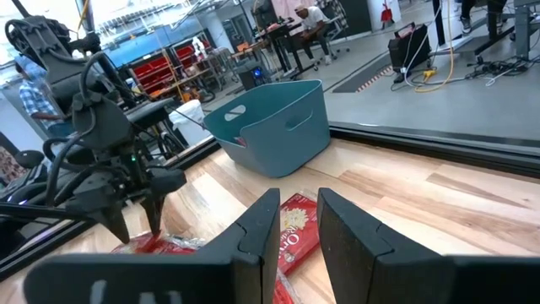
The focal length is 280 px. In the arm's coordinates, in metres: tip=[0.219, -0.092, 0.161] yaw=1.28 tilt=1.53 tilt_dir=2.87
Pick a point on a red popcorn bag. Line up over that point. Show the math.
Red popcorn bag: pixel (299, 239)
Spot straight below the gripper: below the picture
Gap right in the picture ≈ -0.043 m
Gap up in the picture ≈ 0.157 m
Picture right, in the arm's axes = (cos(yaw), sin(yaw)) = (cos(1.28), sin(1.28)) = (0.287, 0.958)
Picture up, in the arm's axes = (-sin(yaw), cos(yaw)) = (-0.958, 0.287)
Move = gap right · picture right + gap up · picture up = -0.043 · (0.287, 0.958) + 0.157 · (-0.958, 0.287) = (-0.163, 0.004) m
Goal = tip + move = (0.219, -0.092) + (-0.163, 0.004) = (0.056, -0.088) m
Length of the move = √((-0.163)² + 0.004²) = 0.163 m
Lined up already (within 0.02 m)? 0.163 ≥ 0.02, so no
